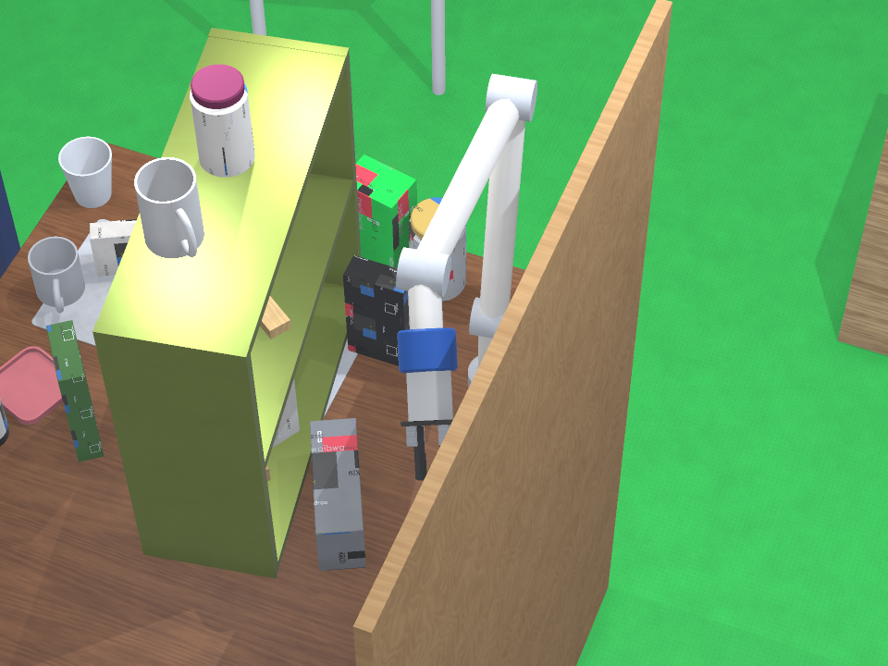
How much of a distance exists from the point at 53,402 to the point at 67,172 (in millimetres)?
376

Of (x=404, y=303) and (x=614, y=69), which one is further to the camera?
(x=614, y=69)

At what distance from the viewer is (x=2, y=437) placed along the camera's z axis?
2938 mm

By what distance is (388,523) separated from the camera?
2867mm

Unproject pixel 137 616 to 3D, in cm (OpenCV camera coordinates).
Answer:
(-40.5, 37.5, 278.1)

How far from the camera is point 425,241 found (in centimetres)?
255.7

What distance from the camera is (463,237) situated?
118.62 inches

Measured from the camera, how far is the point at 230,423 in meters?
2.54

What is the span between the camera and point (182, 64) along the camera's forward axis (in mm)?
4559

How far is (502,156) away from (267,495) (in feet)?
1.73

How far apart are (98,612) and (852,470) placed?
166.1 centimetres

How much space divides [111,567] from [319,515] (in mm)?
300

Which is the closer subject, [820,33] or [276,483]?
[276,483]

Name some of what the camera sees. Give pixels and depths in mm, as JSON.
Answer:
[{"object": "tray", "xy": [30, 386], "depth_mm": 3007}, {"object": "mug", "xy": [56, 272], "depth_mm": 3130}]

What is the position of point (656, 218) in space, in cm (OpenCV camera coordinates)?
(43.2, -23.3, 428.5)

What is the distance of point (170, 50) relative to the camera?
4.58m

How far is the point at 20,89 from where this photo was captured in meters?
4.52
